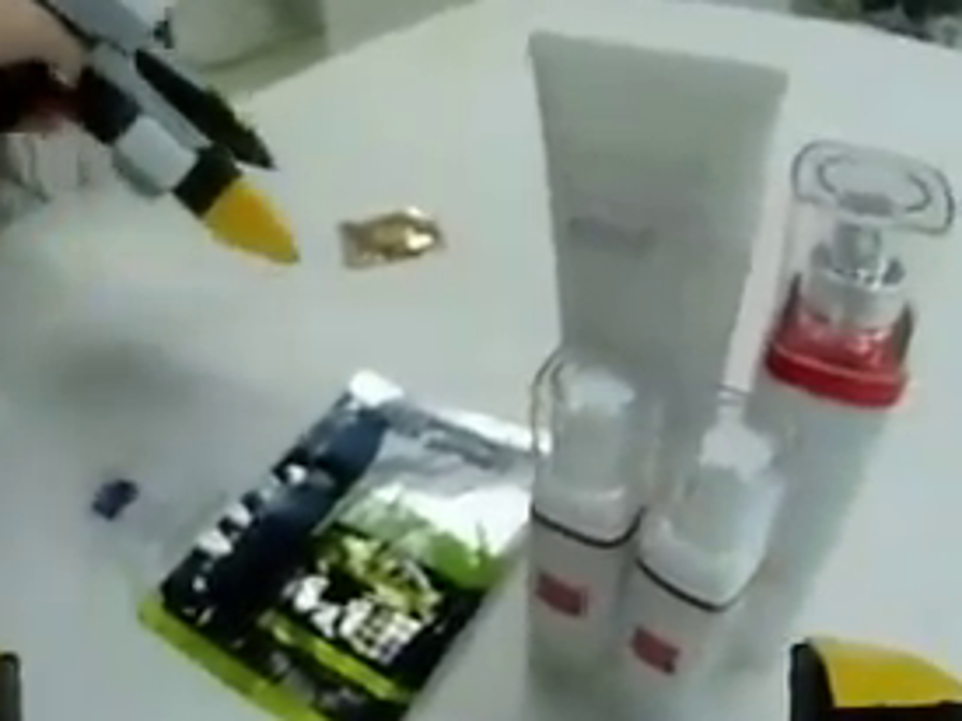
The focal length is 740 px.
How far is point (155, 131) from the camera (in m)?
0.313
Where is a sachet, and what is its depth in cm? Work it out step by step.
Pixel: (393, 239)
Edge pixels: (340, 243), (440, 228)
Size in the image = √((440 - 340)² + (243 - 228)²) = 101 px
Actual size ≈ 6.6 cm
Depth = focal length × actual size / size in the image = 740 × 6.6 / 101 = 48.4 cm
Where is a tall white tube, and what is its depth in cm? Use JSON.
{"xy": [638, 260], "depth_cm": 17.3}
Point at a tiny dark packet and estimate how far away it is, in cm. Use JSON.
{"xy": [113, 498], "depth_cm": 31.8}
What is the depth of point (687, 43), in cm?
79.8
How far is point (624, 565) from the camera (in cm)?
17.7
